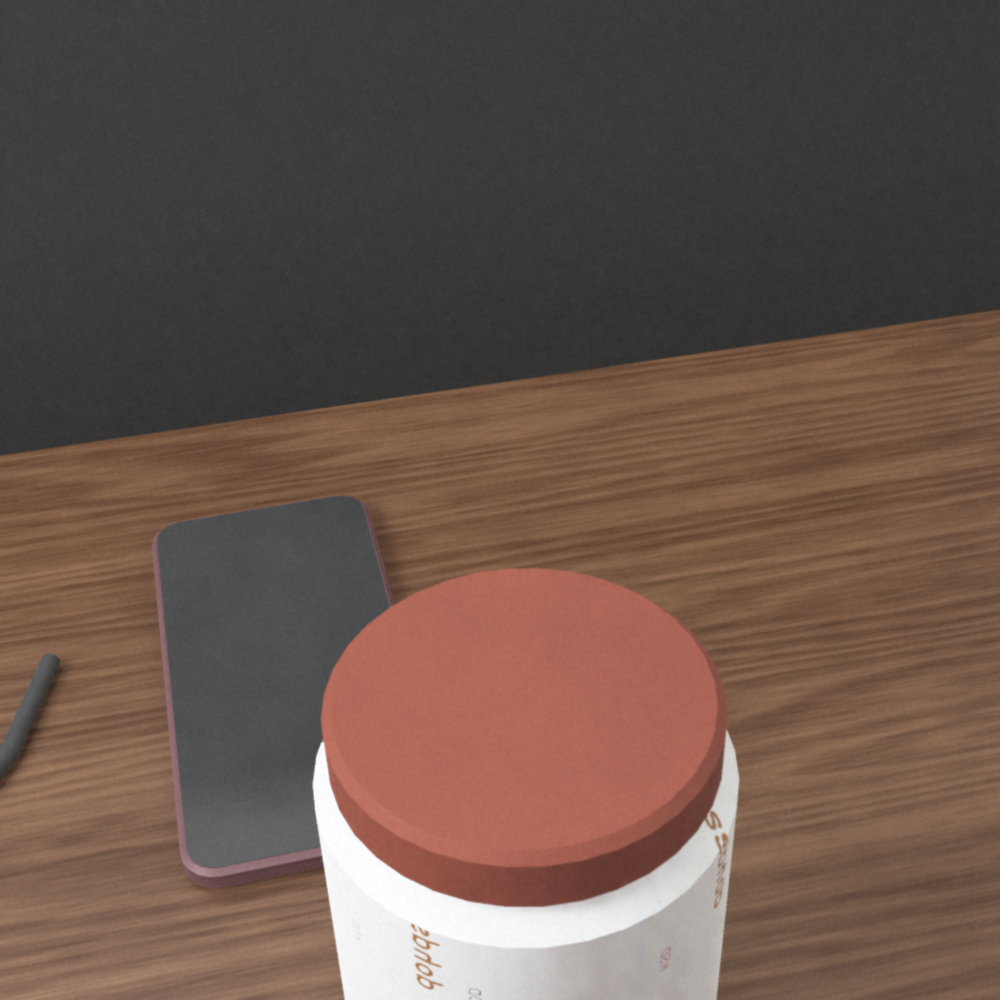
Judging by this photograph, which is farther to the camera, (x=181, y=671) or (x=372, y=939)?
(x=181, y=671)

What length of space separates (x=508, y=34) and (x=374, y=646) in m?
0.55

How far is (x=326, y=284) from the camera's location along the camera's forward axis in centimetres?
84.4

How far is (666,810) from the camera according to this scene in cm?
26.5

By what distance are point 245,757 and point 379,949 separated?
18.2 centimetres

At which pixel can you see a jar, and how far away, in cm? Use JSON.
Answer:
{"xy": [526, 796], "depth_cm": 26.7}

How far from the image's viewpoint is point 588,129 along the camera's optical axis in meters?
0.82

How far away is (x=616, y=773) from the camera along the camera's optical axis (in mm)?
271

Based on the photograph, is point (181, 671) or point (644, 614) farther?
point (181, 671)

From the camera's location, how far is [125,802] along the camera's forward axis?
0.46 m

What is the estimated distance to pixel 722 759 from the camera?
281mm

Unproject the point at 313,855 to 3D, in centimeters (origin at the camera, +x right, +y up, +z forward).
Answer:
(-5.2, -10.0, 43.2)

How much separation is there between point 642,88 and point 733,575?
37.4cm

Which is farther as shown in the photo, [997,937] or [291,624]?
[291,624]

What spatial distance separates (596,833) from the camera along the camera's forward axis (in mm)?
260

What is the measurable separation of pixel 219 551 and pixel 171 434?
8.7 centimetres

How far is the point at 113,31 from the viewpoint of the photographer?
0.73 m

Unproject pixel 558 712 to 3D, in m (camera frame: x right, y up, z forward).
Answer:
(0.011, -0.039, 0.282)
